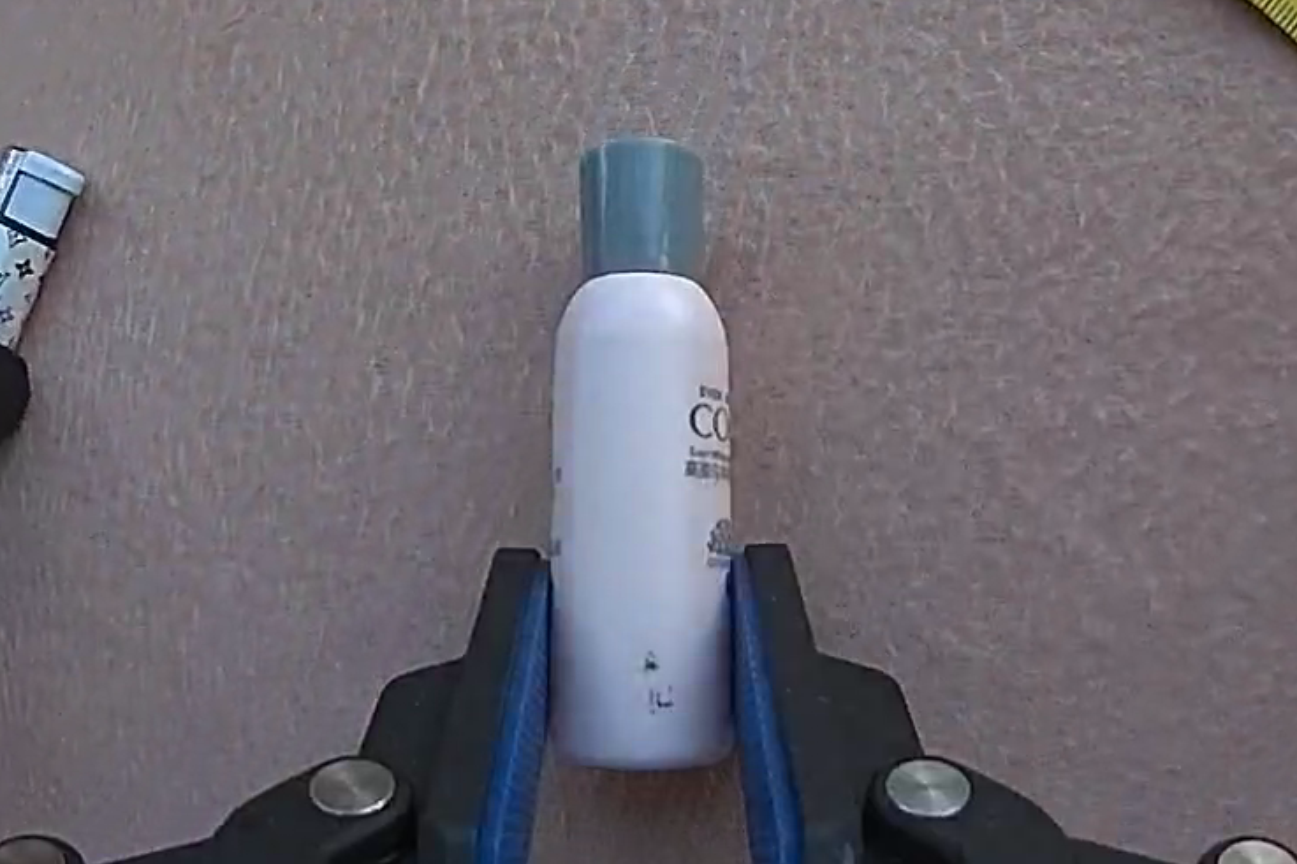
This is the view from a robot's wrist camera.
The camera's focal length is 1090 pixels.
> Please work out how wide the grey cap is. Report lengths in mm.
14 millimeters
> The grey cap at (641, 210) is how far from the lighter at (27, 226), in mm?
122 millimeters
